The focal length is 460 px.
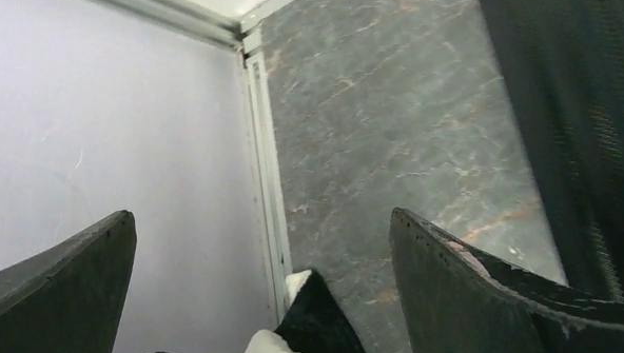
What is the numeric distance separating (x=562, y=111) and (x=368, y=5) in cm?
20.6

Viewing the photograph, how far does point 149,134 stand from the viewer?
1.553 feet

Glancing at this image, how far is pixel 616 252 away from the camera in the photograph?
0.315 metres

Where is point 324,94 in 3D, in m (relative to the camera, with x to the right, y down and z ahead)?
(0.012, -0.086, 0.477)

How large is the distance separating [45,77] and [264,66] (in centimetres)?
24.0

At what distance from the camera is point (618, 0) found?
1.060 ft

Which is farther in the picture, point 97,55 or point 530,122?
point 97,55

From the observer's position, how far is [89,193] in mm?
406

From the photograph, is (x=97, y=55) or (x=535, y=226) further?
(x=97, y=55)

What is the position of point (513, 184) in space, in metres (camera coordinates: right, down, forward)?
(0.153, 0.006, 0.364)

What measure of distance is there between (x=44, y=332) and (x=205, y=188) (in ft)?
1.439

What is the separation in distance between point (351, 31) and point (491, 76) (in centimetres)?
14.8

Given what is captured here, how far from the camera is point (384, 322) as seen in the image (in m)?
0.422

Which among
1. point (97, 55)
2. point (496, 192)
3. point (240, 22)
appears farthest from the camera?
point (240, 22)

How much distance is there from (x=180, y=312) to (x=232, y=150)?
204mm

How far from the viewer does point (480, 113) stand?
38.2 cm

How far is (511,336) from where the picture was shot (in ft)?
0.257

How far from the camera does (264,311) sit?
545 millimetres

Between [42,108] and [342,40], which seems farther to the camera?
[342,40]

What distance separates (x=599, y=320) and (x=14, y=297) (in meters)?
0.093

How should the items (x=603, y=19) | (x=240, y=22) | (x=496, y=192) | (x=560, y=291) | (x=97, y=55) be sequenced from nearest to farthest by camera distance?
(x=560, y=291) → (x=603, y=19) → (x=496, y=192) → (x=97, y=55) → (x=240, y=22)

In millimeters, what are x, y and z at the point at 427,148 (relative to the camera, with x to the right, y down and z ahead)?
(99, -25, 407)

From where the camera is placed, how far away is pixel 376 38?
44.4 centimetres
